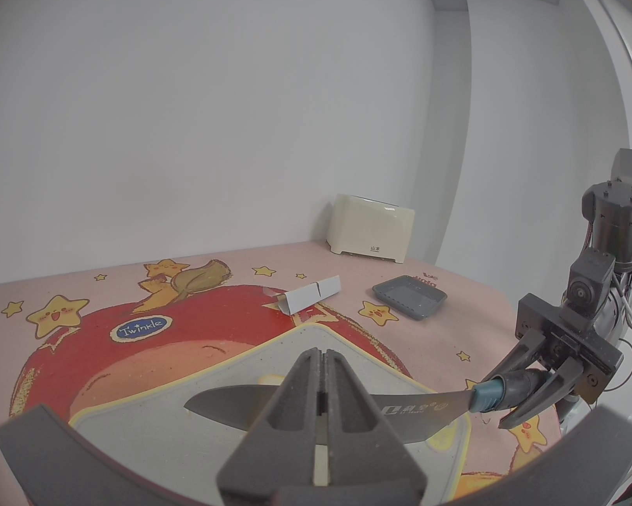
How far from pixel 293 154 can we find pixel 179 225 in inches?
11.02

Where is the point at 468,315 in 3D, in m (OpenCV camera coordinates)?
(0.271, 0.112, 0.300)

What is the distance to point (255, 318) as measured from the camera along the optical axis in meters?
0.212

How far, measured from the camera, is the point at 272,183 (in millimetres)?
409

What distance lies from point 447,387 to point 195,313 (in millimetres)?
262

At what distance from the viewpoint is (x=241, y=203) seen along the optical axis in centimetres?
36.7

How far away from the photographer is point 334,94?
454mm

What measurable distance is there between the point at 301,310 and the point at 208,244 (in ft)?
0.711

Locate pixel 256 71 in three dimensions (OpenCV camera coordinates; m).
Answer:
(-0.110, -0.331, 0.288)

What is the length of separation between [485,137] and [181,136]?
3.689 ft

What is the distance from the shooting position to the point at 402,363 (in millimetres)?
181

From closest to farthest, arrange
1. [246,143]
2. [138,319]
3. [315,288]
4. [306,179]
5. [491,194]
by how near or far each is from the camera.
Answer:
[138,319] < [315,288] < [246,143] < [306,179] < [491,194]

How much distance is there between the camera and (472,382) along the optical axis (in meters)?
0.155

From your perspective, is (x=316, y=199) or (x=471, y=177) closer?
(x=316, y=199)

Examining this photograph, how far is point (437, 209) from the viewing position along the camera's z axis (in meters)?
0.851

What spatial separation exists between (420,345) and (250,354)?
187mm

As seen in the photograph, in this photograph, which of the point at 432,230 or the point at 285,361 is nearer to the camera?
the point at 285,361

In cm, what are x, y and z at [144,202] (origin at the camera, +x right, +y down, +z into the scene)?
(-24.5, -7.2, 23.5)

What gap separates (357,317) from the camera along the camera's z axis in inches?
9.94

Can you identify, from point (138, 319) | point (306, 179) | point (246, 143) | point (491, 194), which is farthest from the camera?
point (491, 194)

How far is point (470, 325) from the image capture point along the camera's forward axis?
0.881 feet

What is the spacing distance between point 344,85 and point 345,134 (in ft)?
0.466
